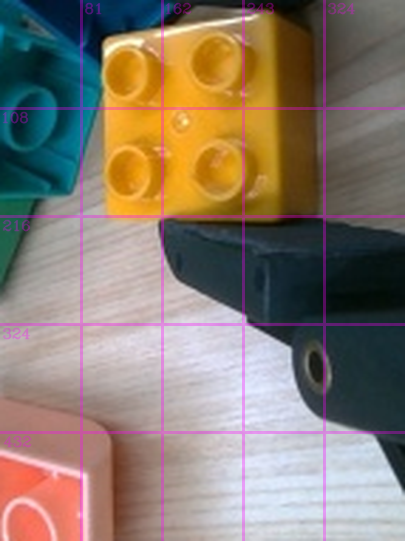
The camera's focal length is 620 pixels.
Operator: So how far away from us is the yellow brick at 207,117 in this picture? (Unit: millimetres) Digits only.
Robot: 83
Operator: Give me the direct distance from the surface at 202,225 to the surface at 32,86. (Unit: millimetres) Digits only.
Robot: 49
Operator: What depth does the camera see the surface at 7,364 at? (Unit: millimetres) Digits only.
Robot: 146
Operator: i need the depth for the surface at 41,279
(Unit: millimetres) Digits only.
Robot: 138
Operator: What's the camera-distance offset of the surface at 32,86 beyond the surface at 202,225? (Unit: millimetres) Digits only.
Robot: 25
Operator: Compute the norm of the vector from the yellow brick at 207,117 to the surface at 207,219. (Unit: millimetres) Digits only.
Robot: 14
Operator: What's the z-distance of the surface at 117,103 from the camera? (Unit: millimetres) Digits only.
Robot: 88
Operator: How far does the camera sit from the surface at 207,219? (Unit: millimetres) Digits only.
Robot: 88
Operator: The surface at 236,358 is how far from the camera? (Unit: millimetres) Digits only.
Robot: 118
